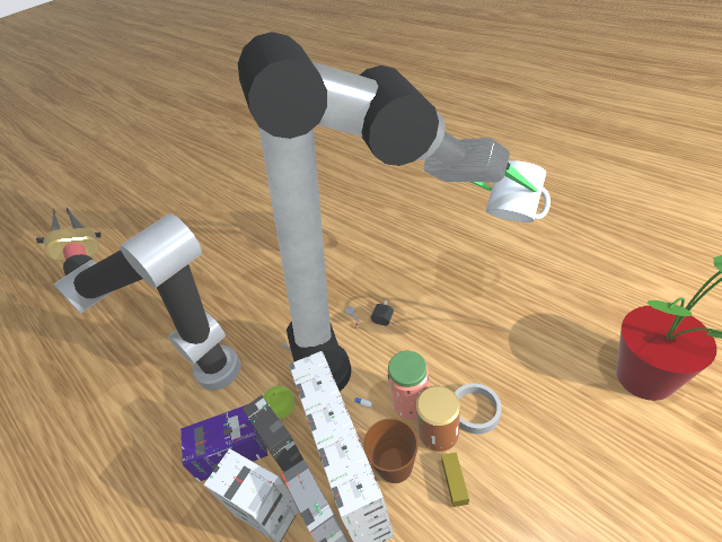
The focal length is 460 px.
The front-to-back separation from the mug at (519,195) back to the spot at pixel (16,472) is 0.155 meters.
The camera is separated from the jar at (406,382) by 0.799 meters.
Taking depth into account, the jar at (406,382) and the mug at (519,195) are 0.366 meters apart.
